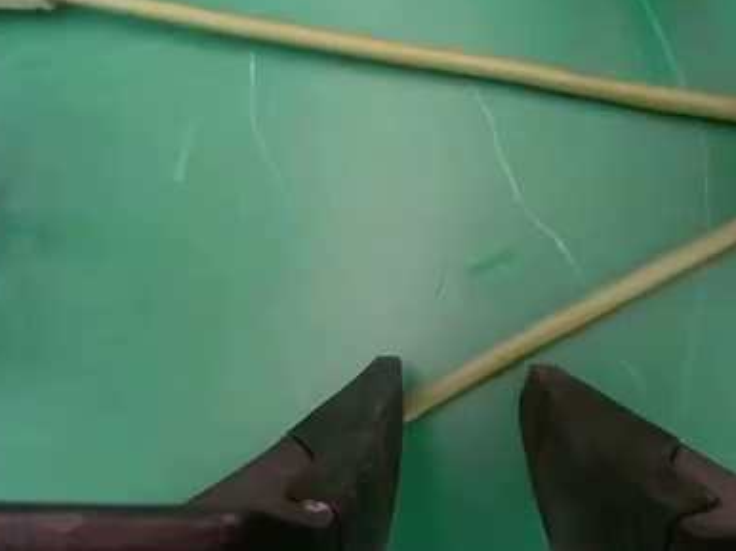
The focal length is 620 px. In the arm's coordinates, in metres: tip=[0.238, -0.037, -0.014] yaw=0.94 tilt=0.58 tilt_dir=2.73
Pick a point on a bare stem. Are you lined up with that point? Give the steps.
Bare stem: at (593, 306)
Going straight down, the gripper lands at: (465, 390)
Gap right in the image ≈ 0.023 m
Gap up in the image ≈ 0.014 m
Image right, in the arm's axes = (cos(yaw), sin(yaw)) = (cos(0.94), sin(0.94)) = (0.590, 0.808)
Image up, in the arm's axes = (-sin(yaw), cos(yaw)) = (-0.808, 0.590)
Move = gap right * image right + gap up * image up = 0.023 * (0.590, 0.808) + 0.014 * (-0.808, 0.590) = (0.002, 0.027) m
Target = tip + move = (0.238, -0.037) + (0.002, 0.027) = (0.240, -0.010) m
Distance to move = sqrt(0.002^2 + 0.027^2) = 0.027 m
Lined up (within 0.02 m)? 0.027 >= 0.02, so no
